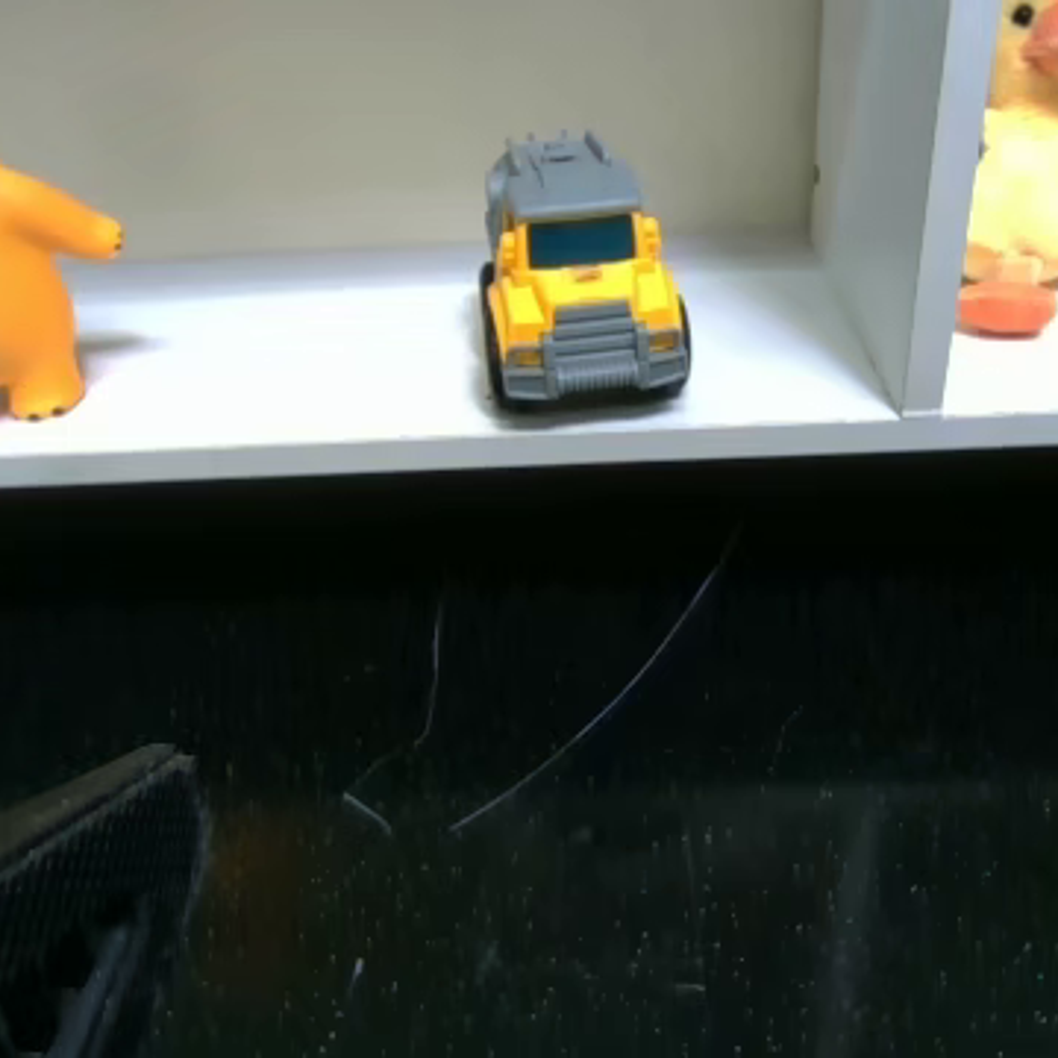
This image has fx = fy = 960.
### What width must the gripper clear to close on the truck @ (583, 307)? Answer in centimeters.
Close to 5.7 centimeters.

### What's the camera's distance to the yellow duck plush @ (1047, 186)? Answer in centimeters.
Around 33.6 centimeters.

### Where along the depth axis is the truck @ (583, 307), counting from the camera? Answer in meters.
I'd say 0.281 meters.

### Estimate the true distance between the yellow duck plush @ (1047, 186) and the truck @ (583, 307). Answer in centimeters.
Approximately 18.1 centimeters.

